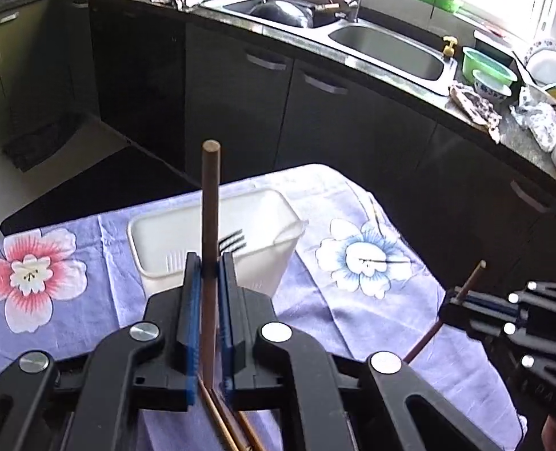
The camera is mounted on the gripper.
The range from the camera to the fork at (231, 243) is 28.5 centimeters.
The distance from the camera to the dark brown chopstick at (210, 214) is 12.0 centimeters.
The point at (338, 165) appears at a camera distance of 98.6 centimeters.
